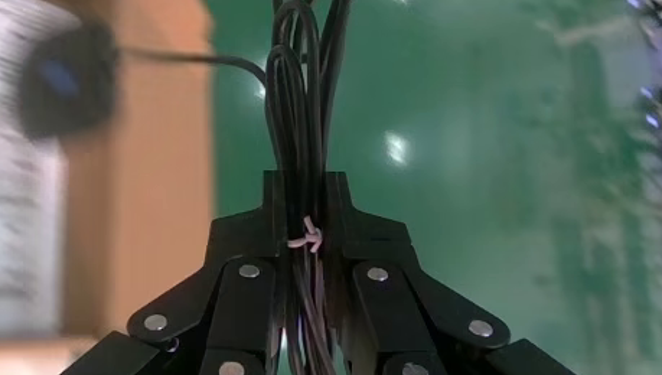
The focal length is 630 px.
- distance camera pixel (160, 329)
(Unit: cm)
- About 9.6cm from the camera.
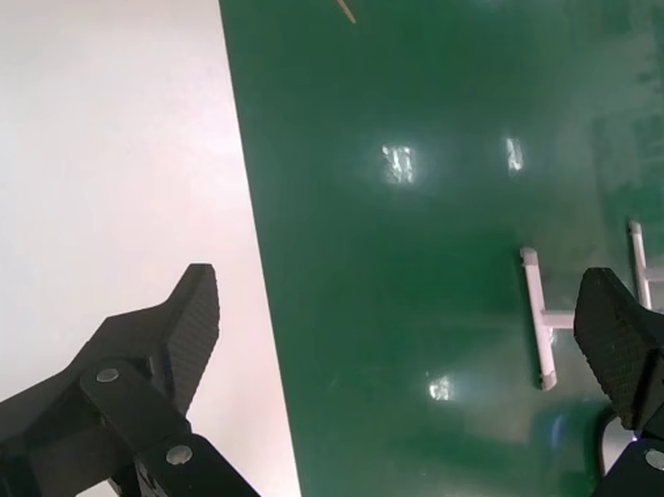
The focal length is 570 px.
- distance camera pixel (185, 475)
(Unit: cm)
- About 7.9cm from the camera.
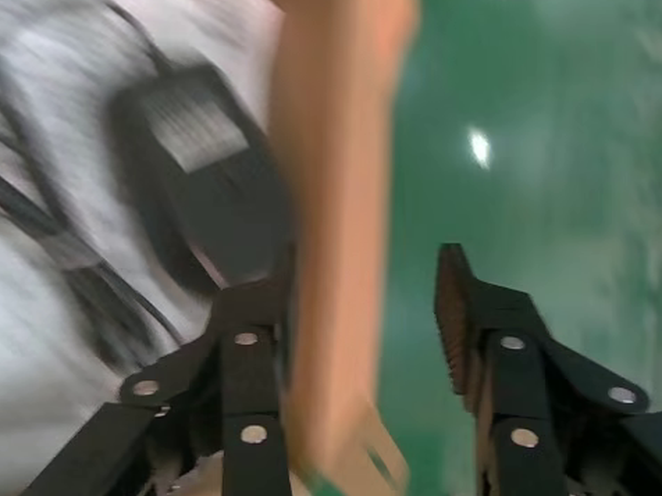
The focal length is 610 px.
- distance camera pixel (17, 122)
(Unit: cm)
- About 20.7cm from the camera.
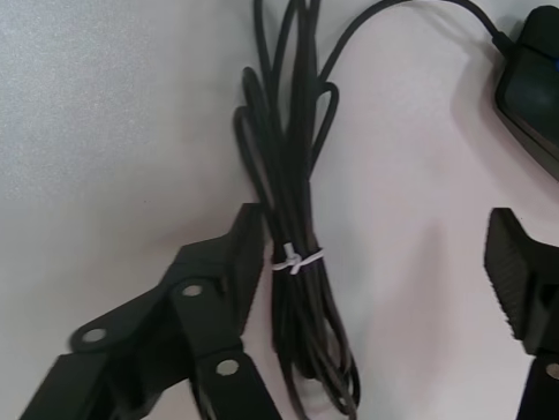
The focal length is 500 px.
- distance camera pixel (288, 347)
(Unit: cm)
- About 17.9cm from the camera.
